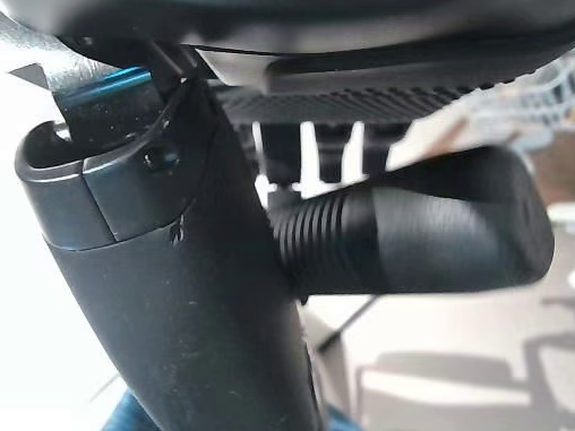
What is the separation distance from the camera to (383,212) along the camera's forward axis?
8.0 centimetres

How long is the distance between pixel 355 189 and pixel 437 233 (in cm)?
2.1

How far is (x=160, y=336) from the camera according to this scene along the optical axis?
71mm

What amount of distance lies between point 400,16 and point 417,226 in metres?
0.043

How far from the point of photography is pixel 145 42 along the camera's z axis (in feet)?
0.184

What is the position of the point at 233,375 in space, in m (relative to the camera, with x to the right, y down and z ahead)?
(-0.012, 0.037, 0.078)

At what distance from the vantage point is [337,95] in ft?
0.249

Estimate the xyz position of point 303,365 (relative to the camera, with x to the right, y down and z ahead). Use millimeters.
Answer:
(5, 42, 94)

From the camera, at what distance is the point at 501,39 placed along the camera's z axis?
0.055 meters

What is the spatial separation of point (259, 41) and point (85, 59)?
3.0 centimetres

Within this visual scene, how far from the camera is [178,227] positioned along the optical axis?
0.203ft

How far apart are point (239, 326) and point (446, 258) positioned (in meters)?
0.048

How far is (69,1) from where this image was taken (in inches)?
1.86

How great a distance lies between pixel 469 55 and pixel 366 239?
4.1 centimetres

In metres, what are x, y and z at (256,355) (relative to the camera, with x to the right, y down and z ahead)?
(-0.007, 0.033, 0.079)

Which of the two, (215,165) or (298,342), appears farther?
(298,342)

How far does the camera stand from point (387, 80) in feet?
0.209

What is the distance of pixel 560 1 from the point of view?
50 millimetres

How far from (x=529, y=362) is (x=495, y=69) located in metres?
0.895

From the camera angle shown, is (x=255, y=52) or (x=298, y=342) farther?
(x=298, y=342)

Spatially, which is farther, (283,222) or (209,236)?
(283,222)
